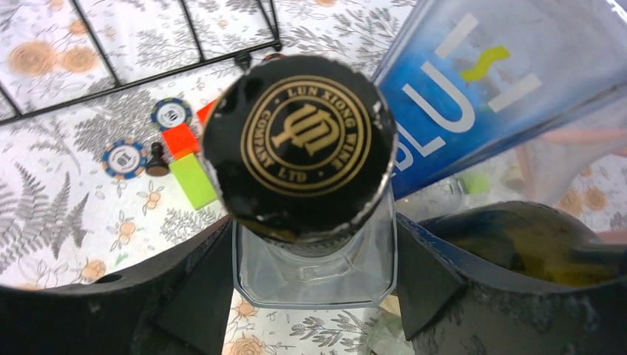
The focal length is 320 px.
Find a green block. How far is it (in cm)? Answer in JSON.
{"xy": [190, 175], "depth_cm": 30.3}
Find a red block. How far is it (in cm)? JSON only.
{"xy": [181, 142], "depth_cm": 30.6}
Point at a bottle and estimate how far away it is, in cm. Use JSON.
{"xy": [528, 237], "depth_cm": 12.8}
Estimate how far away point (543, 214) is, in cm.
13.2
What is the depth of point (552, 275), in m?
0.118
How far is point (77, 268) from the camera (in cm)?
27.9
